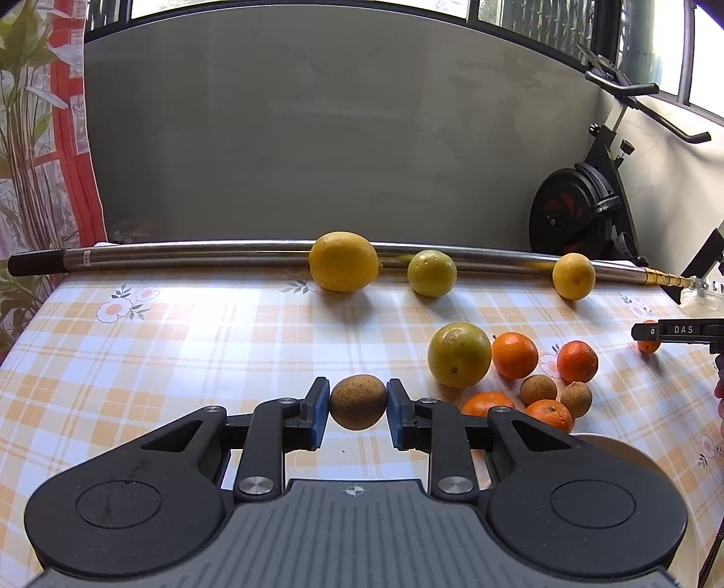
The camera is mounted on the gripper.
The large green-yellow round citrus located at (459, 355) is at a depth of 0.22 m.
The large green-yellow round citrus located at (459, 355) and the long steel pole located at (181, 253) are 0.29 m apart.
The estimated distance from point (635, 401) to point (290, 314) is 0.33 m.
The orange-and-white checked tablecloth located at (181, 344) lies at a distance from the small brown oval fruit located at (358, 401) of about 0.18 m.
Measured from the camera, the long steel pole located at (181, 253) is 0.32 m away.
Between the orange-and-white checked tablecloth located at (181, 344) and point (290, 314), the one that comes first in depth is the orange-and-white checked tablecloth located at (181, 344).
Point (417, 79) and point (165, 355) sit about 1.25 m from each other.
